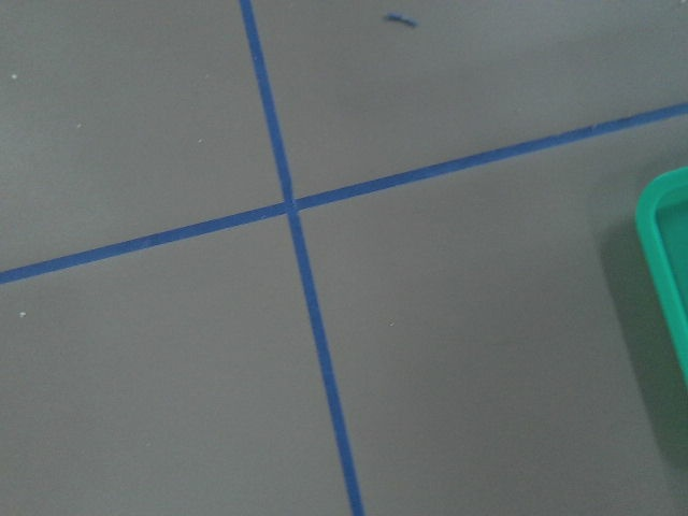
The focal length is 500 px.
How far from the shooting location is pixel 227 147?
42.6 centimetres

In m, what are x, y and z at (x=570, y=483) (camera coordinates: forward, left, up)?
(0.404, -0.184, -0.181)

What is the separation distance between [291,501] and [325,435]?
0.190 feet

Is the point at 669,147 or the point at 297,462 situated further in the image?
the point at 669,147

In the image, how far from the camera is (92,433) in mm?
404

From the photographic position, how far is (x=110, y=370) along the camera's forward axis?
409mm

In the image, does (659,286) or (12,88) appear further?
(12,88)

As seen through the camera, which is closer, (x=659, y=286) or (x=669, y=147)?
(x=659, y=286)

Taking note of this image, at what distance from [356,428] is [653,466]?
245 millimetres

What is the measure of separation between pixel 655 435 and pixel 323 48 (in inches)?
16.88

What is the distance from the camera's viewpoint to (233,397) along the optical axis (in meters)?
0.408

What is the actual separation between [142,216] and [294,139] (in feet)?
0.471

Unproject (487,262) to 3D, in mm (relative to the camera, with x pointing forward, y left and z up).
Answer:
(420, -121, -2)

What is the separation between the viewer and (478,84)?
0.434m

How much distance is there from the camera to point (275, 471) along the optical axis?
40.3 centimetres

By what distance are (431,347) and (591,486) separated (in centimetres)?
17.1

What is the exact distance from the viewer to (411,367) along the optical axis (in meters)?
0.412

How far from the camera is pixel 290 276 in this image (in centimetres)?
41.7

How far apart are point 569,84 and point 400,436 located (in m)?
0.335

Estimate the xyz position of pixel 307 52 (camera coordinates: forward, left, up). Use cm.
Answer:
(43.5, 3.1, 18.1)

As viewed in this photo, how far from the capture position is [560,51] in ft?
1.434
